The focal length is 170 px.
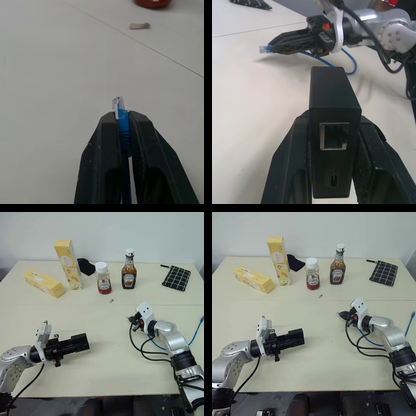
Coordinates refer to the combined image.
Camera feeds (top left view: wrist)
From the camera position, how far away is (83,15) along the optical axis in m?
0.271

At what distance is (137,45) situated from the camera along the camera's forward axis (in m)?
0.227

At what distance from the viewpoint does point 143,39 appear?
0.235 metres

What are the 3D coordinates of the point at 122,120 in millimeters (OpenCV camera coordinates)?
(11, 10, 87)

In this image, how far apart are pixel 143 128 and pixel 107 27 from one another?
217 mm

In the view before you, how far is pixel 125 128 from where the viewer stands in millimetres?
84

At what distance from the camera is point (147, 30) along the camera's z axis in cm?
24.9

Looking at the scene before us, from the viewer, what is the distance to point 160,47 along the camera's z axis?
22.5cm

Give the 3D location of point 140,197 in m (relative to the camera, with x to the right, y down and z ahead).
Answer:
(0.015, 0.038, 0.066)

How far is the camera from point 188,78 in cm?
19.1

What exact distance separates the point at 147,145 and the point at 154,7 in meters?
0.282

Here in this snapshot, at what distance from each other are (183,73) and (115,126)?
15.8 cm

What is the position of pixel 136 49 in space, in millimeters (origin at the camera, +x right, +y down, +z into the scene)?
(46, -70, 221)

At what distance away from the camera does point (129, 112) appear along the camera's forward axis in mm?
91

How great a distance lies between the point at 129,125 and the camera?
0.084m
